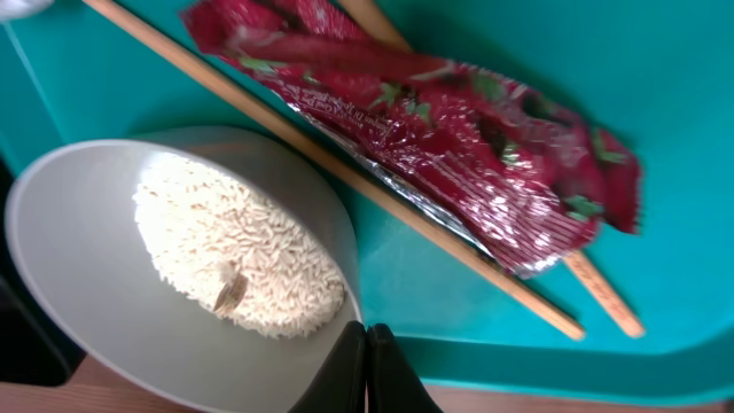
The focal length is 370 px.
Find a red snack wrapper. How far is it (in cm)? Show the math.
Location: (496, 160)
Opposite edges: (375, 172), (451, 60)
Size in pixels = √((451 − 375)² + (172 − 60)²) = 135 px
Real size ≈ 3.8 cm
Depth = focal length × real size / size in pixels = 370 × 3.8 / 135 = 10.4 cm
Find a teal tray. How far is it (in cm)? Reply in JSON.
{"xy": [625, 57], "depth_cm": 10.5}
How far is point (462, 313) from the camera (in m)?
0.167
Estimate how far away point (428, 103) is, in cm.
9.6
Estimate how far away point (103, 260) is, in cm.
14.7
